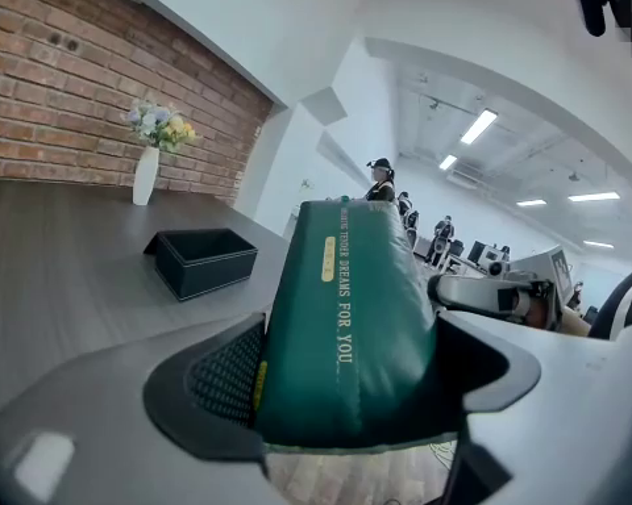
What's the 3D distance the green packet at 346,325 to point 261,138? (Unit: cm) A rough figure will do. 131cm
Tell me how far into the scene the green packet at 346,325 sits, measured from the camera. (Unit: cm) A rough figure will do. 8cm
What is the depth value of point 454,115? (Unit: cm) A rough figure will do. 231cm
Quick one: depth of point 327,305? (Unit: cm) A rough figure will do. 9cm
Compute the depth of point 402,149 in camera coordinates. (Unit: cm) A rough figure will do. 449cm
Depth comparison between point 261,138 and point 453,245: which is farther? point 453,245
Is point 302,67 less than 40cm away from where the picture was taken? (yes/no) no
Give the 3D distance separating point 302,67 and point 229,171. (Unit: cm) A rough figure will do. 76cm
